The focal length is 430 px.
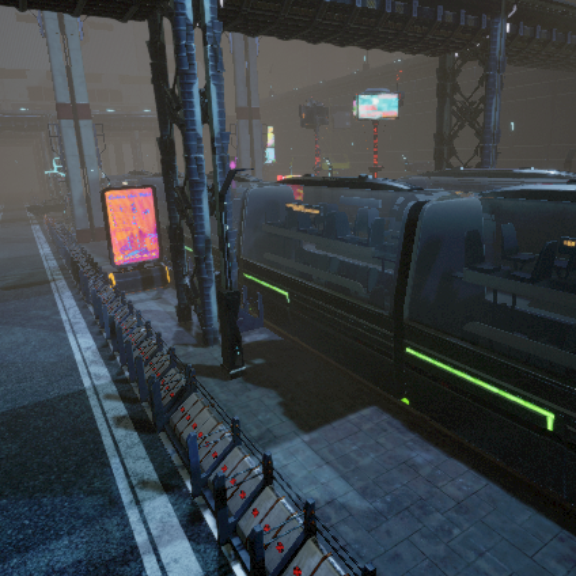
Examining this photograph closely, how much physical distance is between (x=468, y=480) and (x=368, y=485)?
1.84 meters

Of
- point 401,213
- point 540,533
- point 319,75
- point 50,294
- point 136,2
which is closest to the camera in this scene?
point 540,533

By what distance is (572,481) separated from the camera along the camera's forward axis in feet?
24.5

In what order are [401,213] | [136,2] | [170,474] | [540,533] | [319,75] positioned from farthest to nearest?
1. [319,75]
2. [401,213]
3. [136,2]
4. [170,474]
5. [540,533]

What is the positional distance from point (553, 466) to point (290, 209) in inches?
360

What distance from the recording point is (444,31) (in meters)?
16.8

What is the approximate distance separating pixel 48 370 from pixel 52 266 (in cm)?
1529

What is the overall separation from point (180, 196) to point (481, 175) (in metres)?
10.9

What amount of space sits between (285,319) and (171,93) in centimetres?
806

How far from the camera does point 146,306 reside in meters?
18.4

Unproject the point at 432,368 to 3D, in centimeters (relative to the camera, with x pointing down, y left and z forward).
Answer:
(170, -309, 944)

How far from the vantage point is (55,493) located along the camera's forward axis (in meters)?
8.30

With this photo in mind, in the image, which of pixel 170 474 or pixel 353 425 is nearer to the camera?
pixel 170 474

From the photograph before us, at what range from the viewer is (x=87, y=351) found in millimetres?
14322

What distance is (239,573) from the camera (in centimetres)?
659

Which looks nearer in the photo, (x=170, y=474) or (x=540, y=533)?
(x=540, y=533)

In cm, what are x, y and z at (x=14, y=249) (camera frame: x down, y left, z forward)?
(-297, 2047, 3219)

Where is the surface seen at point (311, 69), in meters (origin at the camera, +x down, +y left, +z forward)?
(-37.47, -4.06, 72.51)

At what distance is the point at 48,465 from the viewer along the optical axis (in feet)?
29.7

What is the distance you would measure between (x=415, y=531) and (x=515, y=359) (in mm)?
3853

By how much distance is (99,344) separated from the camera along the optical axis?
14808 mm

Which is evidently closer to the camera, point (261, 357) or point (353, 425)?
point (353, 425)

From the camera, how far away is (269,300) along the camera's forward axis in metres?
15.5
